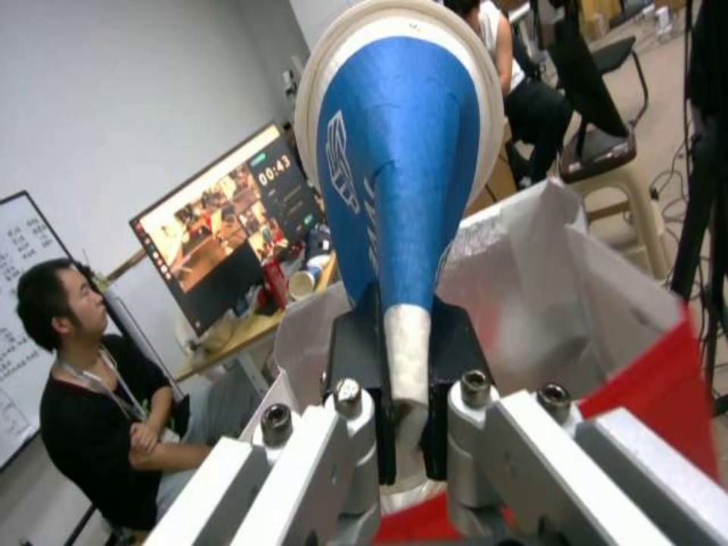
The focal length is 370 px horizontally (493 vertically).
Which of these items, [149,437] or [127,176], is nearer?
[149,437]

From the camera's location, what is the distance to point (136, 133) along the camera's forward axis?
3.185 m

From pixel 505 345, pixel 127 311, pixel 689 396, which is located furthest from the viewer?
pixel 127 311

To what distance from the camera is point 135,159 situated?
310.3 centimetres

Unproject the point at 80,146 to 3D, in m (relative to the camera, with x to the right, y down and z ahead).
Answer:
(-2.073, -0.716, 2.708)

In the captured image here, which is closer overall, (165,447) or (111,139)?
(165,447)

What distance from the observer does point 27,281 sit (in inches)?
52.55

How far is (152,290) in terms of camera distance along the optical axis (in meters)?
2.908

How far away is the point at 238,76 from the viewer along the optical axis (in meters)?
4.871

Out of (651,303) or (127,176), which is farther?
(127,176)

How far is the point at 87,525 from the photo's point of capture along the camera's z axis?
2208 millimetres

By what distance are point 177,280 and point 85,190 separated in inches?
77.97

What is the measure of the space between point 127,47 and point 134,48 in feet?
0.234

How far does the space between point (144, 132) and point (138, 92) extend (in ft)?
0.980

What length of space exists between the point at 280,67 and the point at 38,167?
3.502 meters

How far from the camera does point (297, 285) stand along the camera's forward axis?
141.1 cm

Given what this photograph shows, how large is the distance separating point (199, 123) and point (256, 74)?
5.519ft

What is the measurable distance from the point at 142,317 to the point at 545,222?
3.078 m

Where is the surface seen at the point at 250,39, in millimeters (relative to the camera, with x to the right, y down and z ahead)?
(-1594, -2556, 5293)

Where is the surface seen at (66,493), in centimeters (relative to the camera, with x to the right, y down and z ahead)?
(-175.7, 96.9, 219.2)

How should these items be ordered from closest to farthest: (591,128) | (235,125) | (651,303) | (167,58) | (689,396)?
(689,396)
(651,303)
(591,128)
(167,58)
(235,125)

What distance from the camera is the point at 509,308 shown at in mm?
364

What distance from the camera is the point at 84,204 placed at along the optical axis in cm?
261.9
